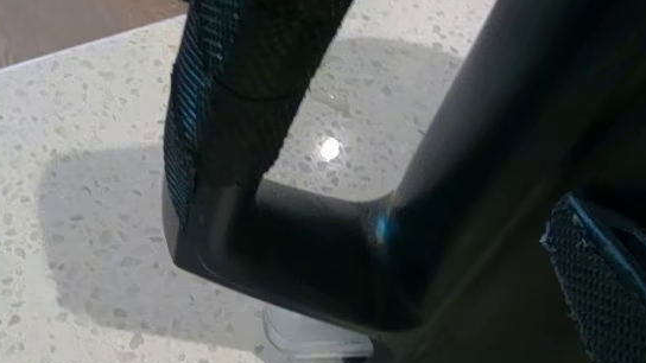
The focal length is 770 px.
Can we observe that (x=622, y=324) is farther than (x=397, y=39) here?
No

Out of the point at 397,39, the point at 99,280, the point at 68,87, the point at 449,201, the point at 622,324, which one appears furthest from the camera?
the point at 397,39

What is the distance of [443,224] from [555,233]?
0.105 feet

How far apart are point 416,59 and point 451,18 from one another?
27 mm

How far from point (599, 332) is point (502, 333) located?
5.7 cm

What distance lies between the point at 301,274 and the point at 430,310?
0.031m

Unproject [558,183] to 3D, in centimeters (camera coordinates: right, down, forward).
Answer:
(3.9, 0.1, 13.8)

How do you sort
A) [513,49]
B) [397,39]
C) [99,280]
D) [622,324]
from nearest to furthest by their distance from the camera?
[622,324], [513,49], [99,280], [397,39]

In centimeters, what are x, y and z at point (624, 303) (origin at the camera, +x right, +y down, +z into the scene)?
(3.8, 1.6, 10.4)

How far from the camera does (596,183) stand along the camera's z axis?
5.32 inches

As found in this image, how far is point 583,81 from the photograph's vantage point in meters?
0.125

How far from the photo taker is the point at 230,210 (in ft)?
0.448

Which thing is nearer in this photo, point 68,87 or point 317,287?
point 317,287

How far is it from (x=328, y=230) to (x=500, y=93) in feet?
0.167

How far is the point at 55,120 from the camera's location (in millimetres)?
258

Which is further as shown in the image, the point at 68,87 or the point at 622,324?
the point at 68,87

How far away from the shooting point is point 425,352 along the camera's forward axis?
0.186 meters

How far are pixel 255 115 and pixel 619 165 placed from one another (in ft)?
0.194

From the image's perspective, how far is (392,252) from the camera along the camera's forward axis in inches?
6.90

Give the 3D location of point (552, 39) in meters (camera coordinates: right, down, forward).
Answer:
(0.034, -0.021, 0.127)

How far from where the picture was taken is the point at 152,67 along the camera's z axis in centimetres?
27.8

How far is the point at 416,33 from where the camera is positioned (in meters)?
0.307

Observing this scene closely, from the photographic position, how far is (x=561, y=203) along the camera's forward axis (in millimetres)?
130
